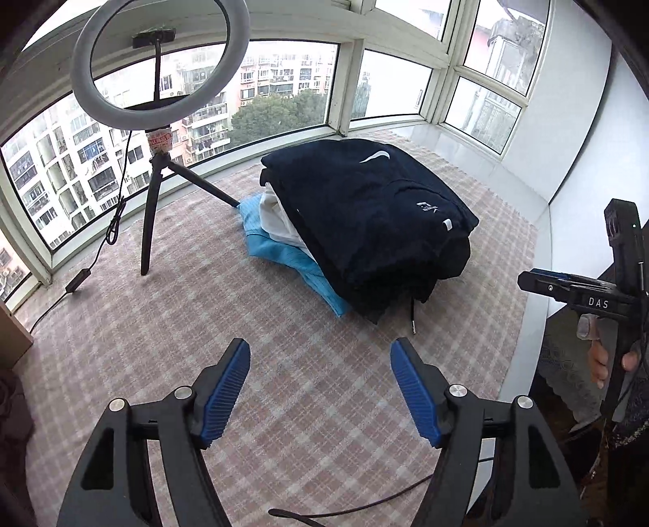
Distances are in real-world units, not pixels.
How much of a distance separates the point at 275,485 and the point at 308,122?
82.7 cm

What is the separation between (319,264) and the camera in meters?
0.30

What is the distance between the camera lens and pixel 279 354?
1.021ft

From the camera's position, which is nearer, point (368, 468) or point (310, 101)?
point (368, 468)

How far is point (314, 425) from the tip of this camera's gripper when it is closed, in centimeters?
19.6

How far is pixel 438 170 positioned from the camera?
2.235ft

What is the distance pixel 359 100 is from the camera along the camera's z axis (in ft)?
2.28

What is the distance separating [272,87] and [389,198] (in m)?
0.45

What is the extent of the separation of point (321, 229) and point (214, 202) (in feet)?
0.94

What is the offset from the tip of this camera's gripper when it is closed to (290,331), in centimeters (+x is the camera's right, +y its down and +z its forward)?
(-4.2, 4.0, 20.2)

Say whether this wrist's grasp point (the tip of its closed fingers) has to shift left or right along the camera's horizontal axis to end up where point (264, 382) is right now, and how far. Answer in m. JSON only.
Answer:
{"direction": "left", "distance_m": 0.070}

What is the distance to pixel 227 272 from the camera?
37.5 centimetres

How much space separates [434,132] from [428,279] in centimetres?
98.9

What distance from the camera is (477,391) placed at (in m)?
0.30

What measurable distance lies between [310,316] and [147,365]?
9.73 inches

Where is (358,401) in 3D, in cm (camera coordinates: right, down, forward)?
(4.7, 15.8, 28.7)

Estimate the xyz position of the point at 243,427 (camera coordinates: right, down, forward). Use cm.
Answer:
(-9.2, 18.0, 24.9)

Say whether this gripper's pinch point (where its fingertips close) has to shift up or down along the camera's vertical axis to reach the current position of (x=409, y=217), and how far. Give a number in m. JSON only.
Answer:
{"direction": "up", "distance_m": 0.111}

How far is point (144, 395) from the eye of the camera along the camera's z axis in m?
0.24

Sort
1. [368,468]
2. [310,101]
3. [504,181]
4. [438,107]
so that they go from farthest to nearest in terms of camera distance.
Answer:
[438,107]
[504,181]
[310,101]
[368,468]

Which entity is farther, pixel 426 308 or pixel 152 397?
pixel 426 308

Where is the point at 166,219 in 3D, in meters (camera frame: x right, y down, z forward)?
(-0.310, -0.114, 0.426)

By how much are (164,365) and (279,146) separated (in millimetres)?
588

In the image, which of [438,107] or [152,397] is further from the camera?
[438,107]

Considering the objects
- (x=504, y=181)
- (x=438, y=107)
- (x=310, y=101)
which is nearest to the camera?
(x=310, y=101)

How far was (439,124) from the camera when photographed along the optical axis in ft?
3.39

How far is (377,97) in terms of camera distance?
2.393ft
